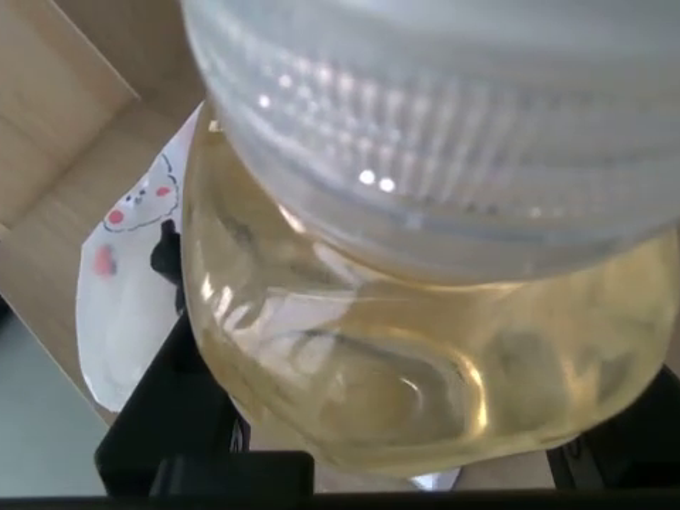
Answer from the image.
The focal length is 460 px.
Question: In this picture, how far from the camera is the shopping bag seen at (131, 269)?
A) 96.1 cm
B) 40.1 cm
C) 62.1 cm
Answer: B) 40.1 cm

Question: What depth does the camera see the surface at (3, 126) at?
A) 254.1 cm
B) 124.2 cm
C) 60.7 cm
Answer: C) 60.7 cm

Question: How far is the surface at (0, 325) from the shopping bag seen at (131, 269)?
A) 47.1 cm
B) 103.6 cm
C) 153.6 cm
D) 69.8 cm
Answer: C) 153.6 cm

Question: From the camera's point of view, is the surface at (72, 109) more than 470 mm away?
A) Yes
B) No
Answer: A) Yes

